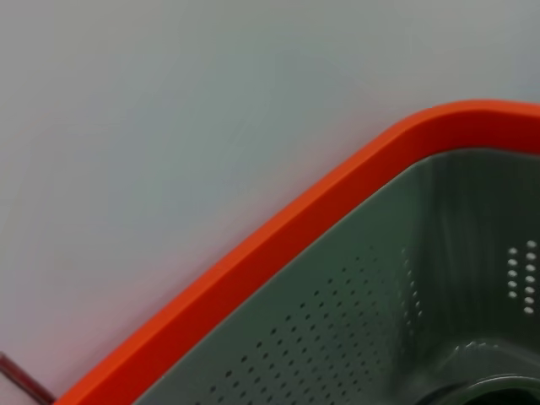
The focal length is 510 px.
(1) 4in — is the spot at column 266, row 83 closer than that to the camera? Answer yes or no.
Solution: no
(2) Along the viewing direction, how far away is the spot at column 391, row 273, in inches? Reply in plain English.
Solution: Measured from the camera, the spot at column 391, row 273 is 11.7in away.
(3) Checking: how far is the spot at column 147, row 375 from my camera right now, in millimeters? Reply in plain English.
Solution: Looking through the camera, the spot at column 147, row 375 is about 216mm away.
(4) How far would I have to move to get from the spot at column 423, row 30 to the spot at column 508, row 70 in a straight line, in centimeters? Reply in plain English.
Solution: distance from the spot at column 423, row 30 to the spot at column 508, row 70 is roughly 9.5cm
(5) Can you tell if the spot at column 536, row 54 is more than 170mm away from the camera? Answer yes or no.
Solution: yes
